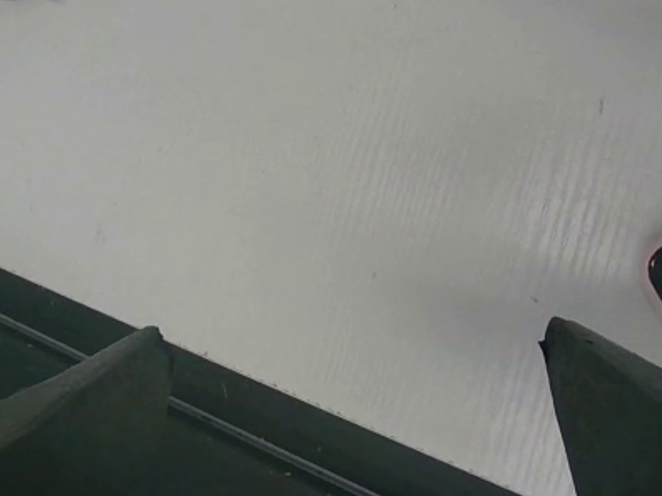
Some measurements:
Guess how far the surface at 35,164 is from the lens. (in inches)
about 15.7 in
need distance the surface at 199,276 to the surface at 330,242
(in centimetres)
about 7.9 cm
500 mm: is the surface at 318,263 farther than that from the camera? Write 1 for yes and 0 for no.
0
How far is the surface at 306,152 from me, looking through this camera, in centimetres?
about 31.3 cm
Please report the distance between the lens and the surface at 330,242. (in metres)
about 0.308 m
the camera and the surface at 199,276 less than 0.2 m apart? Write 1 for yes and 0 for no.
0
